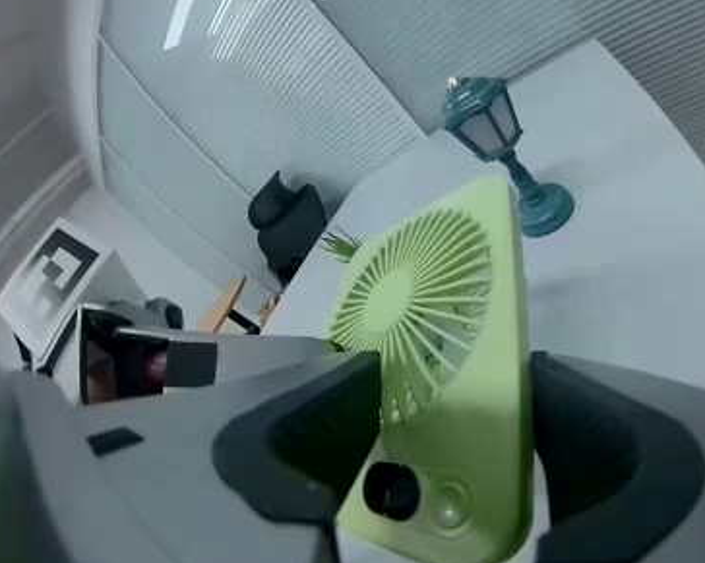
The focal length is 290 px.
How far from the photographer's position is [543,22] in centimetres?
42.9

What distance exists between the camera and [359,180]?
3.817ft

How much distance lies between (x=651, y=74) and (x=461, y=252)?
2.906 feet

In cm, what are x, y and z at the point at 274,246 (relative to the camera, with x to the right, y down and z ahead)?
(-36.8, -15.3, 141.9)

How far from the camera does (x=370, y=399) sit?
11.6cm

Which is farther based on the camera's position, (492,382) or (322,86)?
(322,86)

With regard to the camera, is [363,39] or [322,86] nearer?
[363,39]

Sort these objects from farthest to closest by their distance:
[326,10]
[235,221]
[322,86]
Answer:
[235,221], [322,86], [326,10]

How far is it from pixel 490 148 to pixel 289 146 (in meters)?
1.128

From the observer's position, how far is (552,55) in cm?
47.9

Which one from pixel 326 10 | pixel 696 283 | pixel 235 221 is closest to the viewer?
pixel 696 283

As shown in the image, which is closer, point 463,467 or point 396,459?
point 463,467

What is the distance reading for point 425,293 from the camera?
12.8cm

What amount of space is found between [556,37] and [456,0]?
28.7cm

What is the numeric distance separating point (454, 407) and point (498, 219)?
3.04 inches

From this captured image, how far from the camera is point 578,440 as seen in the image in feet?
0.221

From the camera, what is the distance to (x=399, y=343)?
5.12 inches

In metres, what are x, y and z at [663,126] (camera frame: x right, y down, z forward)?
(0.335, -0.159, 0.170)

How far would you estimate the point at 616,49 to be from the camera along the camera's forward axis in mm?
371

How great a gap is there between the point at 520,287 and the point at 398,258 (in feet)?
0.214

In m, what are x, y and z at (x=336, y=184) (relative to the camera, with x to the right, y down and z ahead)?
(-0.083, -0.408, 1.242)

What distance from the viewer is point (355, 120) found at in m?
0.937

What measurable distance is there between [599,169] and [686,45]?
0.670 meters
